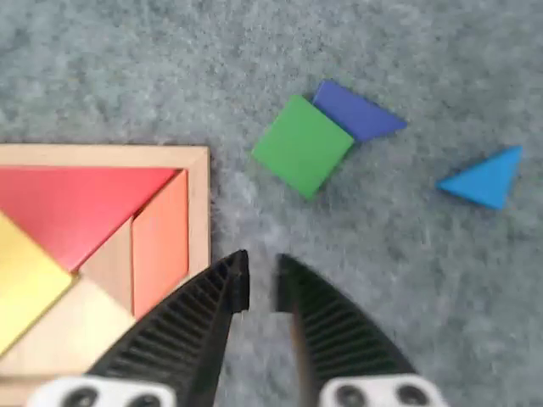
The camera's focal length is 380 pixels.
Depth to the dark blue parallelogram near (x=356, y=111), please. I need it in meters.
0.189
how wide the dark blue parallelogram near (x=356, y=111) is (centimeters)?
1.9
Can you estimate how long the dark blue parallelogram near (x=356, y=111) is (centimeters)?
4.0
